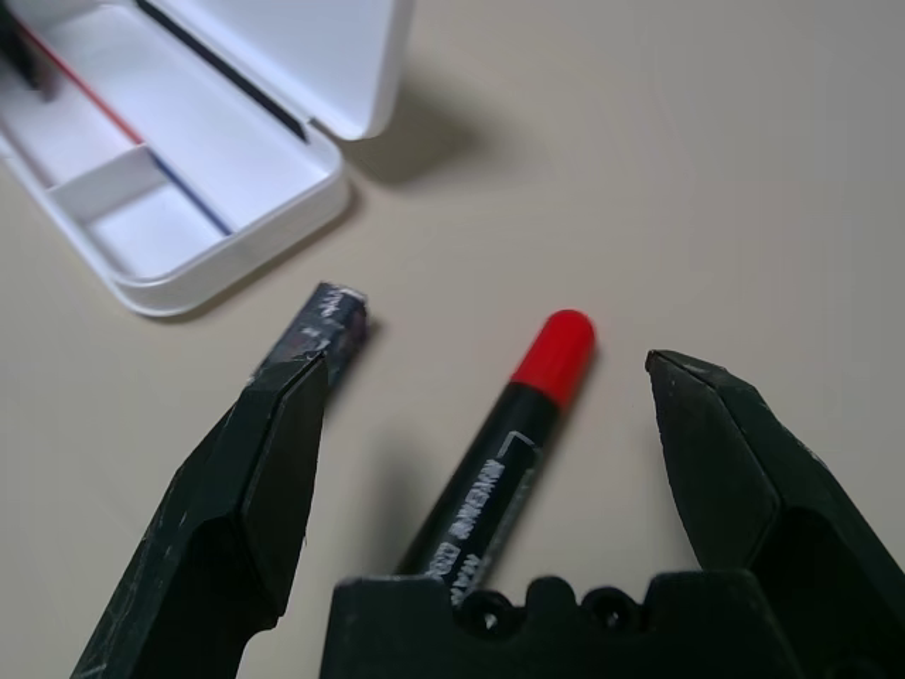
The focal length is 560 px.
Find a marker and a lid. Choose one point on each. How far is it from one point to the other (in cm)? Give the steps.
Marker: pixel (460, 538), depth ≈ 12.8 cm
Lid: pixel (325, 57), depth ≈ 19.6 cm
Difference in the image plane ≈ 15.3 cm
Depth difference = 19.6 − 12.8 = 6.8 cm
Total distance = √(difference in the image plane² + depth difference²) = √(15.3² + 6.8²) = 16.7 cm
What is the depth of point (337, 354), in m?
0.161
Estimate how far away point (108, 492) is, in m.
0.146
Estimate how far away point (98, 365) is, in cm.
16.6
